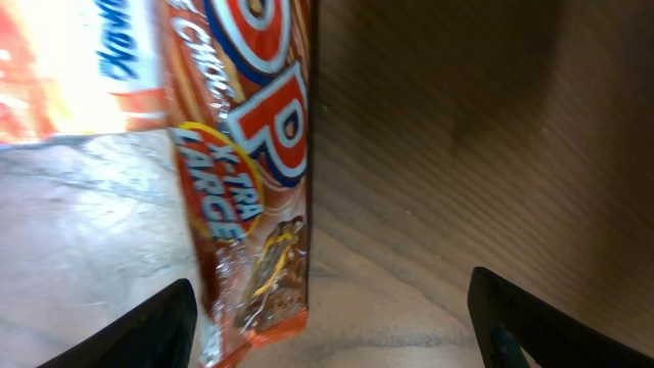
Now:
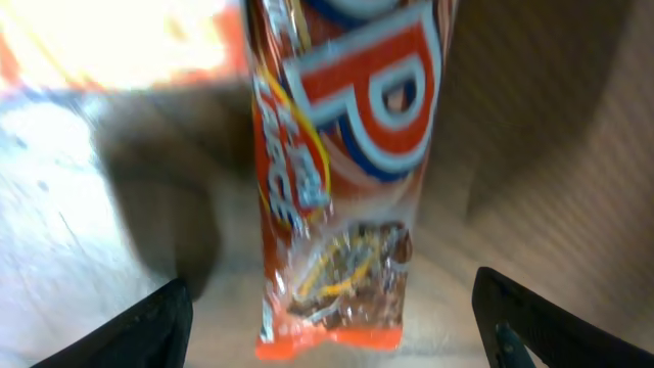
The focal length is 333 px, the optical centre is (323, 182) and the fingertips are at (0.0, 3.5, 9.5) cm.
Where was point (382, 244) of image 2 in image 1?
[293, 236]
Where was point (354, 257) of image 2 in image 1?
[277, 252]
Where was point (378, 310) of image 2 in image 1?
[292, 296]
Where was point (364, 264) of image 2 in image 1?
[282, 256]
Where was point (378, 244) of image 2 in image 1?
[291, 237]
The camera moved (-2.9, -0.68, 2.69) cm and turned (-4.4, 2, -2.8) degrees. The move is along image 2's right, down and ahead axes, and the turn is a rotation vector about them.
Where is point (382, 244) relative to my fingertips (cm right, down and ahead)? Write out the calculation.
Same point in image 1: (293, 236)
Lens distortion: small
Without the rotation = (293, 236) rotated by (4.4, -2, 2.8) degrees = (280, 208)
Shift in x = 280 - 382 = -102 px
Pixels from centre = 280 - 323 = -43 px
Depth = (focal length * move right - pixels from centre * move ahead) / shift = (333 * (-2.9) - (-43) * 2.69) / (-102) = (-965.7 - (-115.67)) / (-102) = -850.03 / (-102) = 8.3 cm
Right of the camera = (x - centre x) * depth / focal length = (382 - 323) * 8.3 / 333 = 1.5 cm
Down from the camera = (y - centre y) * depth / focal length = (244 - 182) * 8.3 / 333 = 1.5 cm
Offset = (right, down, depth) - fingertips = (1.5, 1.5, 8.3) - (0.0, 3.5, 9.5) = (1.5, -2.0, -1.2) cm
If I closed now, would that point be between the fingertips? no
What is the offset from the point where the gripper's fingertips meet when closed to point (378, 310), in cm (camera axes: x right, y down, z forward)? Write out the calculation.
Same point in image 1: (292, 296)
Lens distortion: small
Without the rotation = (292, 296) rotated by (4.4, -2, 2.8) degrees = (276, 267)
Shift in x = 276 - 378 = -102 px
Pixels from centre = 276 - 323 = -47 px
Depth = (focal length * move right - pixels from centre * move ahead) / shift = (333 * (-2.9) - (-47) * 2.69) / (-102) = (-965.7 - (-126.43)) / (-102) = -839.27 / (-102) = 8.2 cm
Right of the camera = (x - centre x) * depth / focal length = (378 - 323) * 8.2 / 333 = 1.4 cm
Down from the camera = (y - centre y) * depth / focal length = (310 - 182) * 8.2 / 333 = 3.2 cm
Offset = (right, down, depth) - fingertips = (1.4, 3.2, 8.2) - (0.0, 3.5, 9.5) = (1.4, -0.3, -1.3) cm
If I closed now, would that point be between the fingertips? yes
